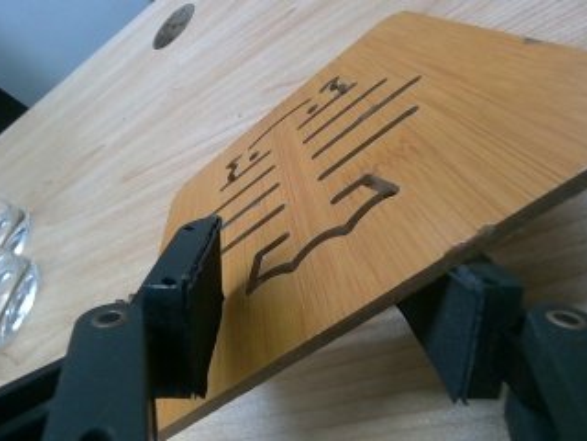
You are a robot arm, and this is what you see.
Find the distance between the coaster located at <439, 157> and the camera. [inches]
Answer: 3.3 inches
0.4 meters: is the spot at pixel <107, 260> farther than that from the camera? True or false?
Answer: false
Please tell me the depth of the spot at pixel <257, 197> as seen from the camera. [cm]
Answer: 13.2 centimeters
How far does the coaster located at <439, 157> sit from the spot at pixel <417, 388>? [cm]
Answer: 6.4 centimeters
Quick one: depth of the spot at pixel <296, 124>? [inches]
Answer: 6.2 inches
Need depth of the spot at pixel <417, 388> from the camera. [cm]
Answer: 10.9 centimeters
